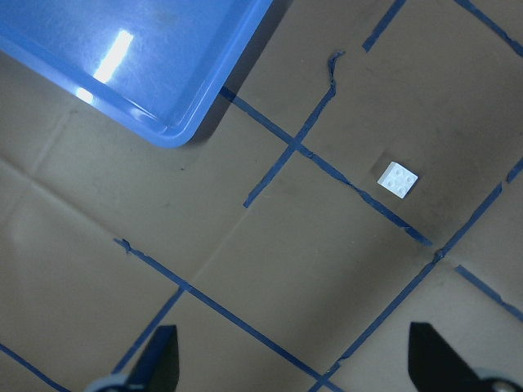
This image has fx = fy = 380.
Quick check: width of the white block at pixel (398, 180)? Reply in plain English.
I'd say 36 millimetres.
How far from the camera would you say the white block at pixel (398, 180) is? Reply in plain English.
452 millimetres from the camera.
How far off is the blue tray at pixel (151, 61) from whoever took this picture? Reply in plain English.
Estimated at 452 millimetres.
